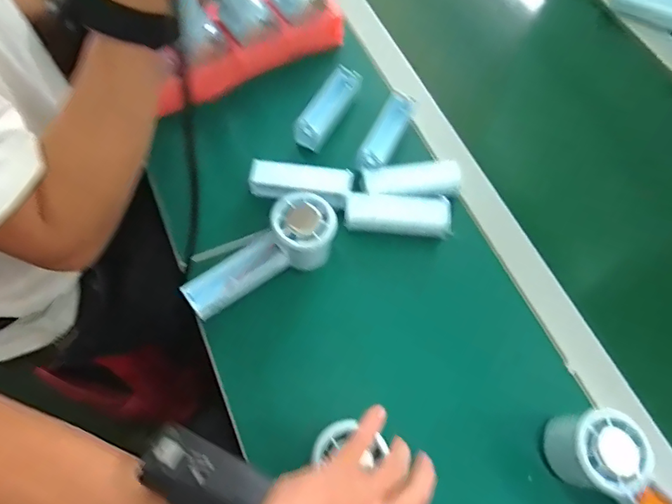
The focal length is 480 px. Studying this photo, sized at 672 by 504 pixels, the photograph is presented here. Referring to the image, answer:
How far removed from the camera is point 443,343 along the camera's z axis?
21.49 inches

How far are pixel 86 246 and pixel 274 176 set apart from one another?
0.628ft

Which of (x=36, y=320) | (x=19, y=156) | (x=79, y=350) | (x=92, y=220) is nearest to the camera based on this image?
(x=19, y=156)

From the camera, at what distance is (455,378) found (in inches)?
21.07

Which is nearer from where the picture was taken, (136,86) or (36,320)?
(136,86)

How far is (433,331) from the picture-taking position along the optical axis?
550mm

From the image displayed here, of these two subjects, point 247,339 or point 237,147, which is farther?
point 237,147

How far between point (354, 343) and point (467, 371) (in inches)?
5.05

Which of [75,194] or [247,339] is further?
[247,339]

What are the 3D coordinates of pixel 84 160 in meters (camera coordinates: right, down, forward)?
(-0.190, -0.069, 0.361)

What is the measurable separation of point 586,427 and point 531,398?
129 mm

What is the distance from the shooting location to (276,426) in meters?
0.535

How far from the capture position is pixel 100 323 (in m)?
0.633

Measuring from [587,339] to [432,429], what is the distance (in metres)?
0.185

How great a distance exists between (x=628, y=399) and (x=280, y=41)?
0.525 m

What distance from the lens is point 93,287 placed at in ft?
1.885

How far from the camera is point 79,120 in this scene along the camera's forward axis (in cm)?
35.0

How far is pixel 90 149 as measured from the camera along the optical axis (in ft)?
1.187

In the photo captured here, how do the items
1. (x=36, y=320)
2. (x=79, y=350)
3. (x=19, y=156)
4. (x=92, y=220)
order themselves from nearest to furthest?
(x=19, y=156) → (x=92, y=220) → (x=36, y=320) → (x=79, y=350)

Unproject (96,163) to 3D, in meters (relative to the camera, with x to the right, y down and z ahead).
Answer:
(-0.185, -0.068, 0.370)

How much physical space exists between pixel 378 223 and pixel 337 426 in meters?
0.206

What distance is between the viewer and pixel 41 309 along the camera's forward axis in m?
0.540

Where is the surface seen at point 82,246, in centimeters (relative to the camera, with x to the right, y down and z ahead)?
(-22.0, -0.5, 41.6)
